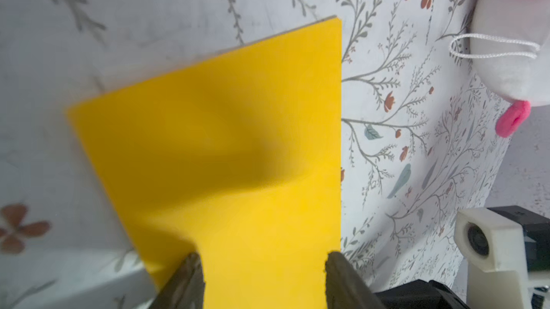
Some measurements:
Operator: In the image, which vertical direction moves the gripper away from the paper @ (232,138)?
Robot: down
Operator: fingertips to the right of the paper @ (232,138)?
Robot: yes
